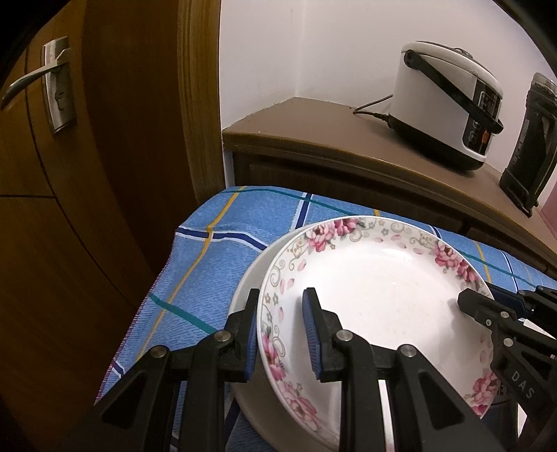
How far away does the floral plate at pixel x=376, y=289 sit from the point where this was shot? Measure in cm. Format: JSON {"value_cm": 14.0}
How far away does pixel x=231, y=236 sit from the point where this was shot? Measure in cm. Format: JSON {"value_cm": 17.9}
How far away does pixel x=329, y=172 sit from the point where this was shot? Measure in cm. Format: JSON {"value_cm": 25.9}
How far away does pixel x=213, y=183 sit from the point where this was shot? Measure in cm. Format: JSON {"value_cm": 25.7}
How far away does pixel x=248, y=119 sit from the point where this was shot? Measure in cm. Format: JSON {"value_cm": 29.0}
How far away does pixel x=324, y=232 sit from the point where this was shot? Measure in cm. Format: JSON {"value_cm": 15.1}
